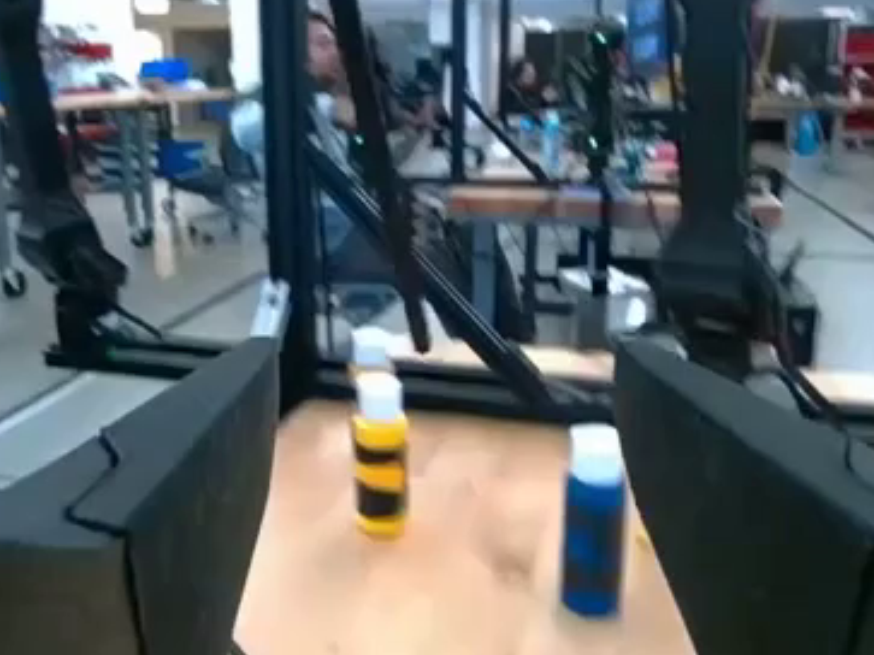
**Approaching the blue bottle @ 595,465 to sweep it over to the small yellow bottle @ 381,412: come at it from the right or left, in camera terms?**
right

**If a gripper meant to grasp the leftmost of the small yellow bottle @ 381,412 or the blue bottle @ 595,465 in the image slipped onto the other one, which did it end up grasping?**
the blue bottle

